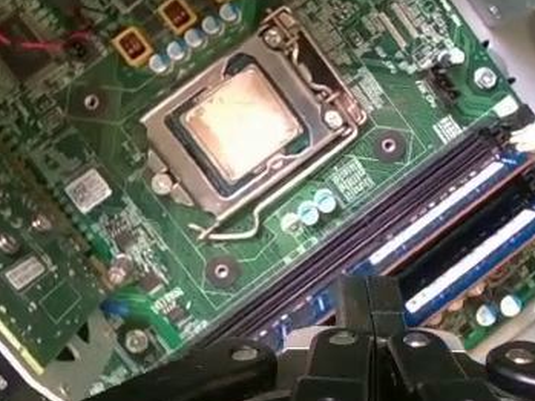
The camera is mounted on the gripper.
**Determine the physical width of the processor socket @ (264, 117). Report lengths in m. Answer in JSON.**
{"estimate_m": 0.050}

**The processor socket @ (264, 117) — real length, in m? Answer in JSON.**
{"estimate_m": 0.073}

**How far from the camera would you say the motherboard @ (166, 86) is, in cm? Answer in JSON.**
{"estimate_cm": 21.2}

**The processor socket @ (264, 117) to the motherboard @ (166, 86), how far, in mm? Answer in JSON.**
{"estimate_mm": 36}

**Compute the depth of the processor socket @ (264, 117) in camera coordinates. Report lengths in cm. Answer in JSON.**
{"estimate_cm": 21.1}

